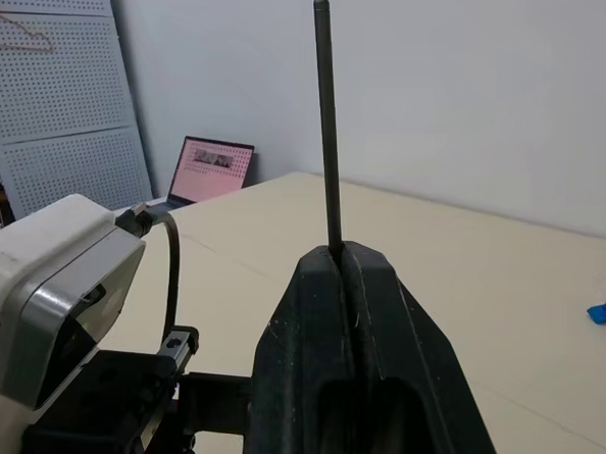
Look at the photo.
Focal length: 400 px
- point (301, 274) vs point (64, 245) closest: point (301, 274)
- farther one between point (454, 366) and point (76, 295): point (76, 295)
- camera proximity point (129, 416) vs point (37, 256): point (37, 256)
- depth at point (0, 410) (cm): 10.8
